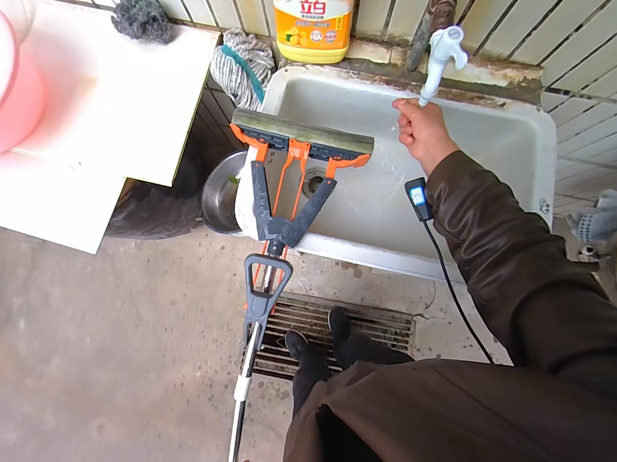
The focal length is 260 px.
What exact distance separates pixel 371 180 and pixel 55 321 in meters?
1.780

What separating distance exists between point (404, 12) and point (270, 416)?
1.614 meters

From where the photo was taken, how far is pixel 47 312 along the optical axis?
1.398 m

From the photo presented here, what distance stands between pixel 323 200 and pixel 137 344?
140.4 centimetres

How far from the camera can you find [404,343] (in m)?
1.348

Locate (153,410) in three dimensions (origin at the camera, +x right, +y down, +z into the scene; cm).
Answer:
(-78.2, 90.7, 131.3)

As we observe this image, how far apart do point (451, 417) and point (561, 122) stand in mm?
909

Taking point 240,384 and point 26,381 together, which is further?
point 26,381

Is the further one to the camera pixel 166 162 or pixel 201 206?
pixel 201 206

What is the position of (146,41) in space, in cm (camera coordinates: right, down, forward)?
(-40.5, -47.5, 65.2)

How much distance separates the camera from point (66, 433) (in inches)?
53.45

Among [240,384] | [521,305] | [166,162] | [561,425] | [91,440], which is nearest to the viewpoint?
[561,425]

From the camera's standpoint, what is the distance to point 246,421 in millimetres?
1294

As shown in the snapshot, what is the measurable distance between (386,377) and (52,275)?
1.871 metres

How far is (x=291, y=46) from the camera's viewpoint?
0.535 metres

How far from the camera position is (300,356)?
1.256 meters

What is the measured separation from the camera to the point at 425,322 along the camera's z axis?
1354 millimetres

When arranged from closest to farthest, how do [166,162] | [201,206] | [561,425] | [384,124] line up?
[561,425] < [166,162] < [384,124] < [201,206]

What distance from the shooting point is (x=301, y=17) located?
477mm

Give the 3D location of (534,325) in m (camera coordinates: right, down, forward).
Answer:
(0.222, 0.093, 0.255)

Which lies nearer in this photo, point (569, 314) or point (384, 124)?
point (569, 314)

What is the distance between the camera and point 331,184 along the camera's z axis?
50.3 centimetres

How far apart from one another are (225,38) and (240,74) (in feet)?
0.300
